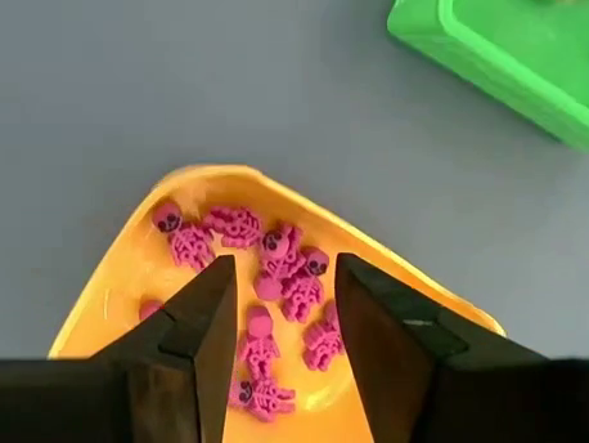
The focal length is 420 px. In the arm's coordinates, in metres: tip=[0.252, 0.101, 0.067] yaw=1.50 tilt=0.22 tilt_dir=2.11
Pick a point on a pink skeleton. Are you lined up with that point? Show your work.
Pink skeleton: pixel (234, 222)
Going straight down, the gripper lands at: (241, 224)
Gap right in the picture ≈ -0.003 m
Gap up in the picture ≈ 0.001 m
Picture right, in the arm's axes = (cos(yaw), sin(yaw)) = (cos(1.50), sin(1.50)) = (0.071, 0.997)
Picture up, in the arm's axes = (-sin(yaw), cos(yaw)) = (-0.997, 0.071)
Move = gap right × picture right + gap up × picture up = -0.003 × (0.071, 0.997) + 0.001 × (-0.997, 0.071) = (-0.001, -0.003) m
Target = tip + move = (0.252, 0.101) + (-0.001, -0.003) = (0.251, 0.098) m
Length of the move = √((-0.001)² + (-0.003)²) = 0.003 m
Lined up (within 0.02 m)? 0.003 < 0.02, so yes
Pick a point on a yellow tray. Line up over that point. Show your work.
Yellow tray: pixel (136, 274)
Going straight down, the gripper lands at: (241, 224)
Gap right in the picture ≈ -0.043 m
Gap up in the picture ≈ -0.021 m
Picture right, in the arm's axes = (cos(yaw), sin(yaw)) = (cos(1.50), sin(1.50)) = (0.071, 0.997)
Picture up, in the arm's axes = (-sin(yaw), cos(yaw)) = (-0.997, 0.071)
Move = gap right × picture right + gap up × picture up = -0.043 × (0.071, 0.997) + (-0.021) × (-0.997, 0.071) = (0.018, -0.044) m
Target = tip + move = (0.252, 0.101) + (0.018, -0.044) = (0.270, 0.057) m
Length of the move = √(0.018² + (-0.044)²) = 0.048 m
Lined up to begin with (within 0.02 m)? 0.048 ≥ 0.02, so no
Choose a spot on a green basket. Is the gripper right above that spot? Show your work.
Green basket: pixel (520, 41)
Going straight down, the gripper lands at: (241, 224)
Gap right in the picture ≈ 0.128 m
Gap up in the picture ≈ 0.075 m
Picture right, in the arm's axes = (cos(yaw), sin(yaw)) = (cos(1.50), sin(1.50)) = (0.071, 0.997)
Picture up, in the arm's axes = (-sin(yaw), cos(yaw)) = (-0.997, 0.071)
Move = gap right × picture right + gap up × picture up = 0.128 × (0.071, 0.997) + 0.075 × (-0.997, 0.071) = (-0.066, 0.133) m
Target = tip + move = (0.252, 0.101) + (-0.066, 0.133) = (0.186, 0.234) m
Length of the move = √((-0.066)² + 0.133²) = 0.148 m
Lined up (within 0.02 m)? 0.148 ≥ 0.02, so no
